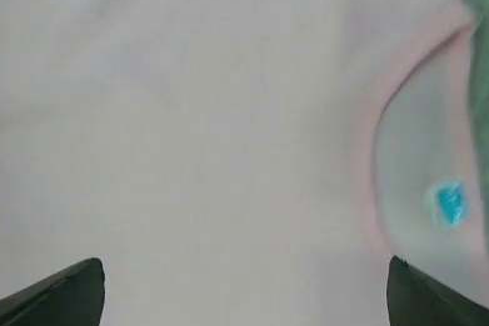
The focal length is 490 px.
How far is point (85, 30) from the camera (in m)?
0.331
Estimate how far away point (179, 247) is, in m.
0.323
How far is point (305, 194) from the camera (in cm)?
30.0
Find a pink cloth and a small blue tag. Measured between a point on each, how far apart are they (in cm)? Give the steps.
Pink cloth: at (143, 98), depth: about 32.4 cm
Small blue tag: at (452, 201), depth: about 28.0 cm
Offset across the image: about 19.9 cm
Depth offset = 32.4 - 28.0 = 4.4 cm
Straight-line distance = sqrt(offset across the image^2 + depth offset^2) = sqrt(19.9^2 + 4.4^2) = 20.4 cm
